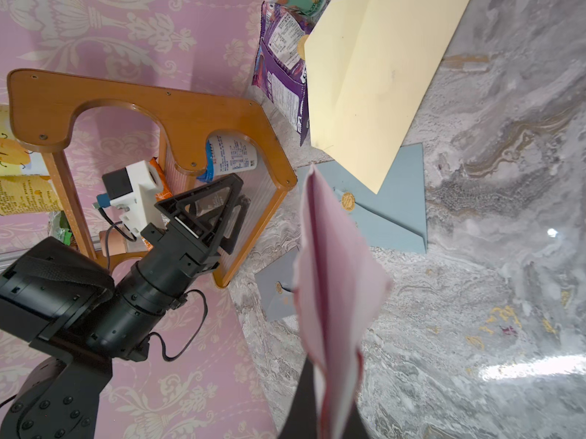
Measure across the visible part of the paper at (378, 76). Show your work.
Real size ≈ 14.7 cm
Opposite edges: (306, 42), (422, 97)
Size in pixels = √((422 - 306)² + (97 - 42)²) = 128 px
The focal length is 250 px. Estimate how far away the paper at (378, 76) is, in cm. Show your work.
Depth = focal length · real size / size in pixels = 250 · 14.7 / 128 = 28.7 cm
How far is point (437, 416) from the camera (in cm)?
29.5
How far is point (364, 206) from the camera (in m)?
0.326
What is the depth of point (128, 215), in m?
0.280
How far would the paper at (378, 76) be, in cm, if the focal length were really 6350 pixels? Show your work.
Depth = focal length · real size / size in pixels = 6350 · 14.7 / 128 = 729.3 cm
